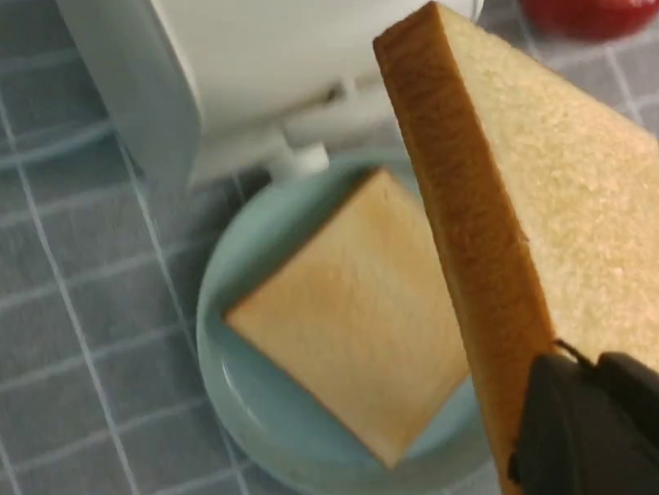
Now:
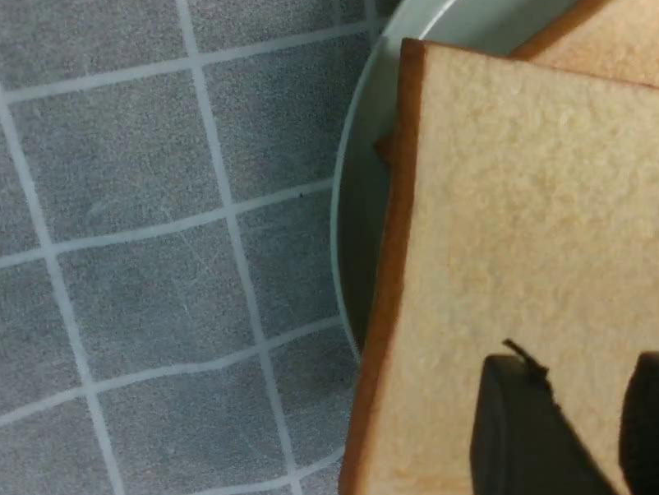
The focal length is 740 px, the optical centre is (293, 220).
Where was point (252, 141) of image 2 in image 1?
[174, 302]
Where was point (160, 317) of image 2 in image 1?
[136, 405]
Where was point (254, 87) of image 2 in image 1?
[171, 274]
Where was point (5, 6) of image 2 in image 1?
[43, 255]
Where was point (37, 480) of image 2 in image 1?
out of view
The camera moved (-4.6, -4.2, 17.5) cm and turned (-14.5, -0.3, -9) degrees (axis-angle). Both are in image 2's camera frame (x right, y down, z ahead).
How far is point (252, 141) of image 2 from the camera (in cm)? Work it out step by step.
Match in image 1: (174, 302)
Lens distortion: small
Corrected for the turn = (174, 302) rotated by (14.5, 0.3, 9) degrees = (181, 95)
Parallax in x = 181 - 252 = -71 px
Pixels from centre = 181 - 293 = -112 px
Depth = (focal length · move right - pixels from centre · move ahead) / parallax = (740 · (-4.6) - (-112) · 17.5) / (-71) = (-3404 - (-1960)) / (-71) = -1444 / (-71) = 20.3 cm
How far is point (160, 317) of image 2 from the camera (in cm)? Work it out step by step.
Match in image 1: (136, 405)
Lens distortion: small
Corrected for the turn = (136, 405) rotated by (14.5, 0.3, 9) degrees = (132, 189)
Parallax in y = 189 - 317 = -128 px
Pixels from centre = 189 - 220 = -31 px
Depth = (focal length · move down - pixels from centre · move ahead) / parallax = (740 · (-4.2) - (-31) · 17.5) / (-128) = (-3108 - (-542.5)) / (-128) = -2565.5 / (-128) = 20.0 cm
